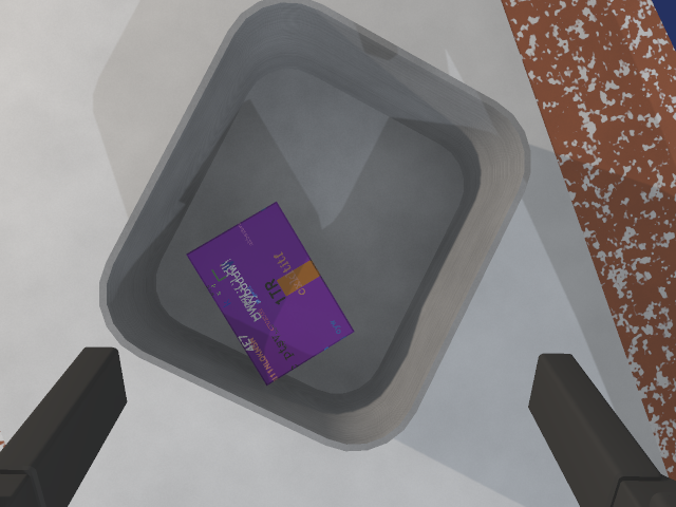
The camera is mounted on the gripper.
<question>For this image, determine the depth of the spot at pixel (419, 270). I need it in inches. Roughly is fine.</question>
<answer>Around 11 inches</answer>
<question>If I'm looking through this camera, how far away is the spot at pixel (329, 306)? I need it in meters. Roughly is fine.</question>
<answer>Around 0.24 meters</answer>
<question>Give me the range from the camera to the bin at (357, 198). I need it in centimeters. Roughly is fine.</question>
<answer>Around 29 centimeters</answer>
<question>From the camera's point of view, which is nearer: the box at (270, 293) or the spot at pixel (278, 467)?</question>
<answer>The box at (270, 293)</answer>
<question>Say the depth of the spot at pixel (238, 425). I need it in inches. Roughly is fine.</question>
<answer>Around 11 inches</answer>
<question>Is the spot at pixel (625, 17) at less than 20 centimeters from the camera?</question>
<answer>No</answer>
